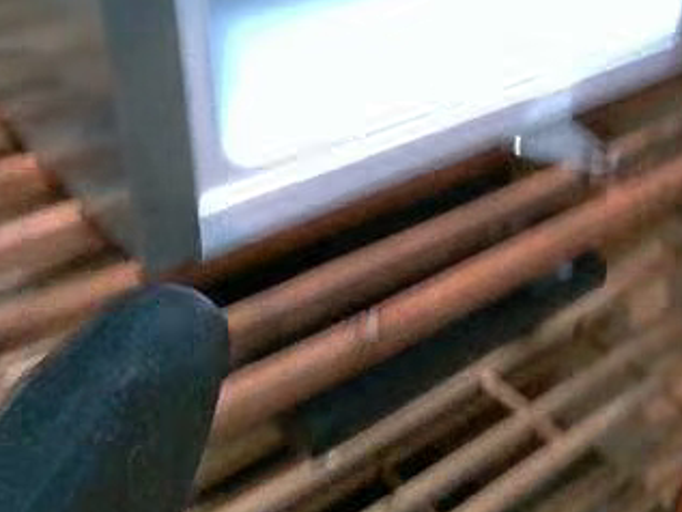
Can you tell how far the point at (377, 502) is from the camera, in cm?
45.3 centimetres.
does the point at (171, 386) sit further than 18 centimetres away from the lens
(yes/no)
No.
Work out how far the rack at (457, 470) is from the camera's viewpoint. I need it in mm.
461 millimetres.
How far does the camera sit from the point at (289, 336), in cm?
31.3 centimetres.
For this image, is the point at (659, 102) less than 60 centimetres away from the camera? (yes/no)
Yes.
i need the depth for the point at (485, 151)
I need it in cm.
33.7 centimetres.
